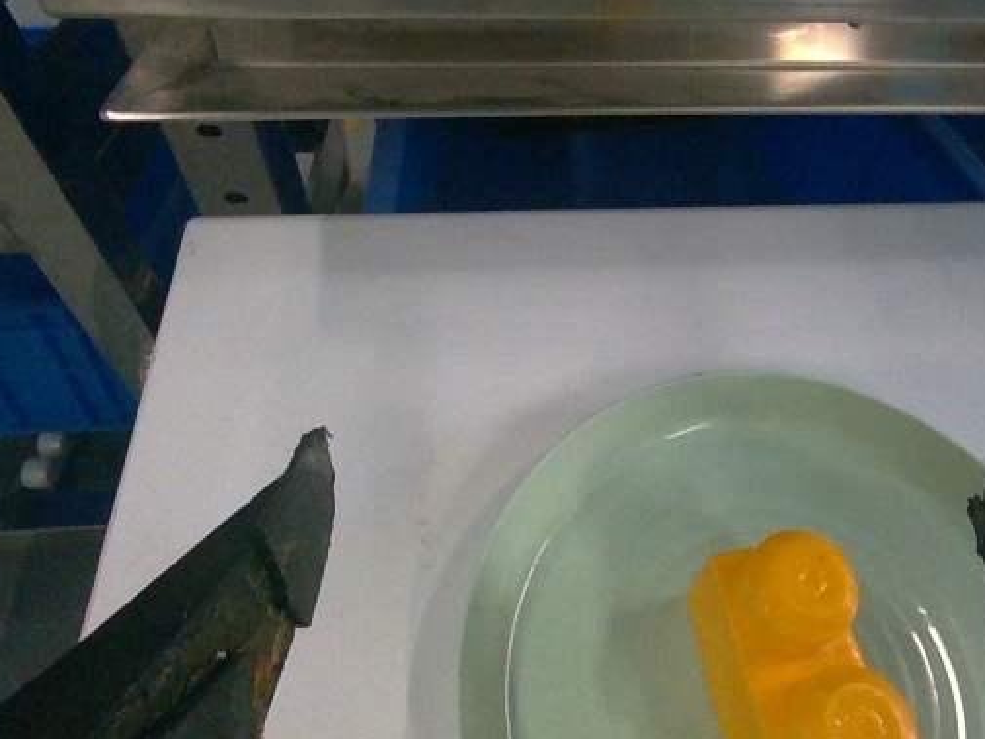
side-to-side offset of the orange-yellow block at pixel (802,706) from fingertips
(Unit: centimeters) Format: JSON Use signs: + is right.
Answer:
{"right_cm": 4.0}
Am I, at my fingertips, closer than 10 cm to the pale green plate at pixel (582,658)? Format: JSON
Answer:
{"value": false}
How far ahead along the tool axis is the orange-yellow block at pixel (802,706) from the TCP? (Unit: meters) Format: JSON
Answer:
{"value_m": 0.028}
